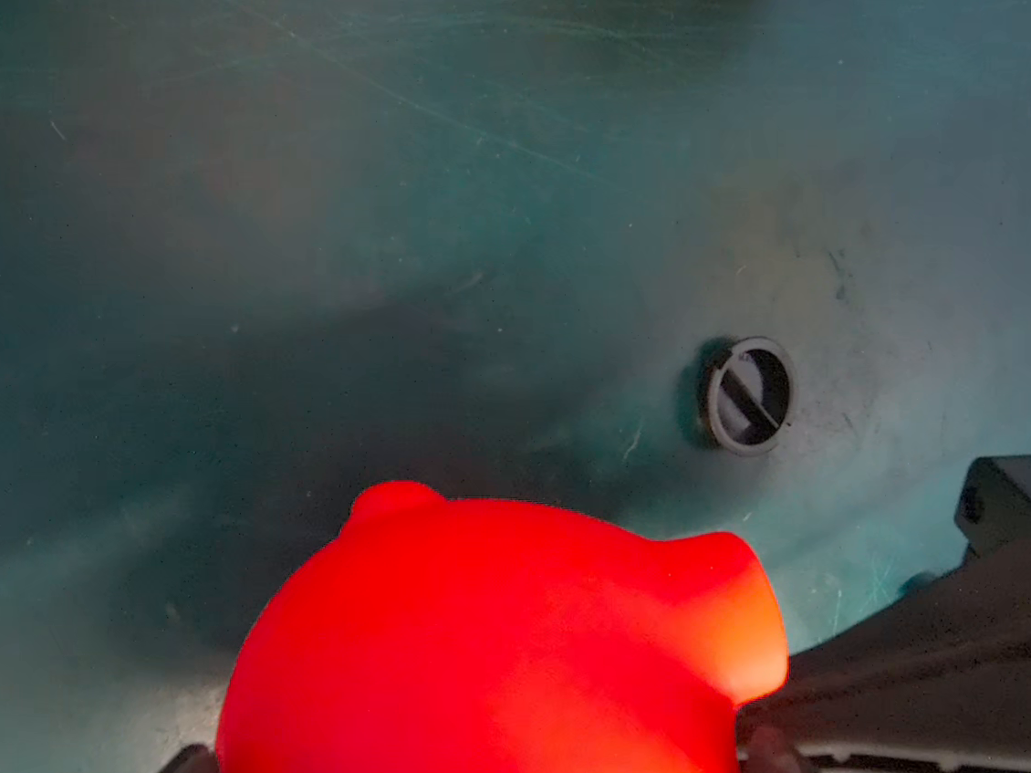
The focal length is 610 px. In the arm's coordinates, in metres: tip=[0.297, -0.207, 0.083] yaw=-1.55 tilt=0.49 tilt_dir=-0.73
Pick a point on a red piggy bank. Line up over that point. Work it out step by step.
Red piggy bank: at (495, 677)
Spot straight below the gripper: (478, 720)
Error right in the image ≈ -0.002 m
Error up in the image ≈ 0.014 m
Image right, in the arm's axes = (cos(yaw), sin(yaw)) = (cos(-1.55), sin(-1.55)) = (0.021, -1.000)
Image up, in the arm's axes = (-sin(yaw), cos(yaw)) = (1.000, 0.021)
Move = error right · image right + error up · image up = -0.002 · (0.021, -1.000) + 0.014 · (1.000, 0.021) = (0.014, 0.002) m
Goal = tip + move = (0.297, -0.207) + (0.014, 0.002) = (0.311, -0.205) m
Length of the move = √(0.014² + 0.002²) = 0.014 m
Lined up before the move (within 0.02 m)? 0.014 < 0.02, so yes
